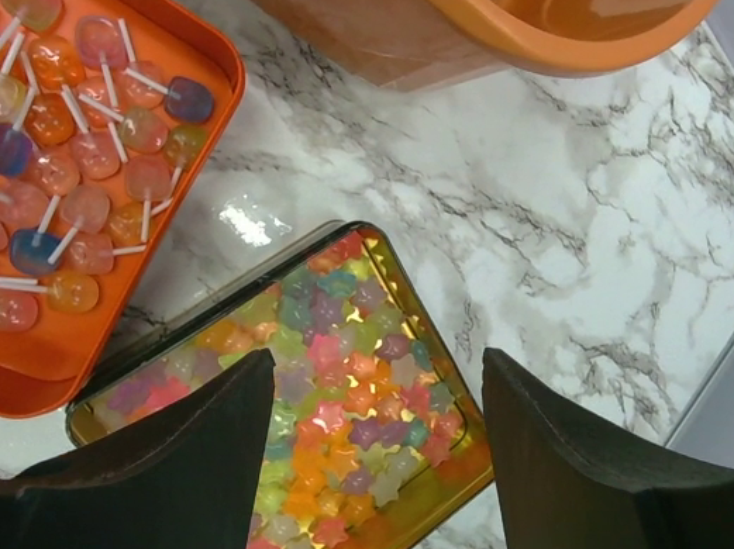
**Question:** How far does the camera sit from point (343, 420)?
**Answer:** 32.6 cm

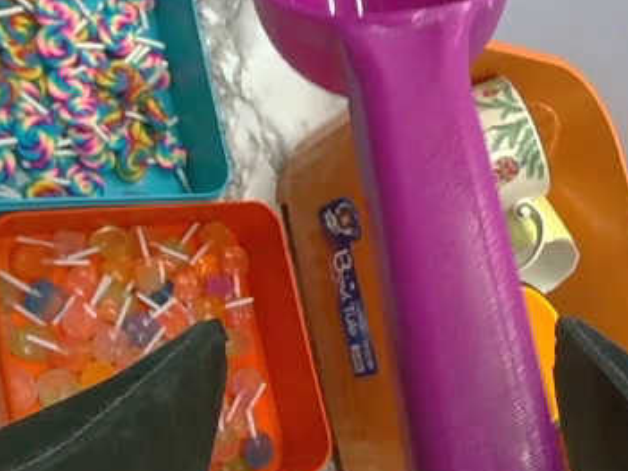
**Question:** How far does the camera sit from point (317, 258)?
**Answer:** 50.6 cm

